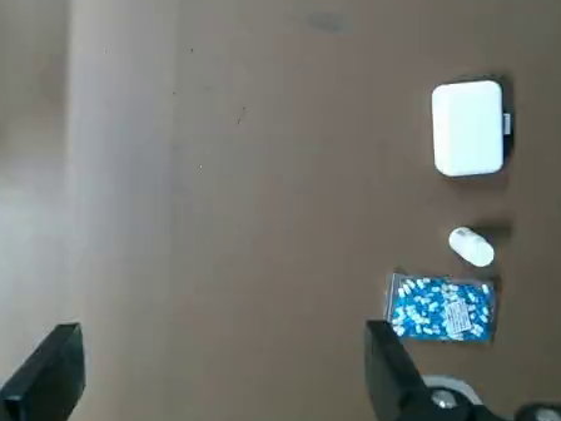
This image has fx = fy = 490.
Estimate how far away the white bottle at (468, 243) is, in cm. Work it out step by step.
Actual size ≈ 5.9 cm
Edges: (452, 230), (491, 262)
Apparent size = √((491 − 452)² + (262 − 230)²) = 50 px
Distance from the camera = focal length × actual size / apparent size = 490 × 5.9 / 50 = 57.8 cm
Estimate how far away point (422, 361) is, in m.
0.632
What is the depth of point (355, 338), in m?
0.628
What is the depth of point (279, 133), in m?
0.591
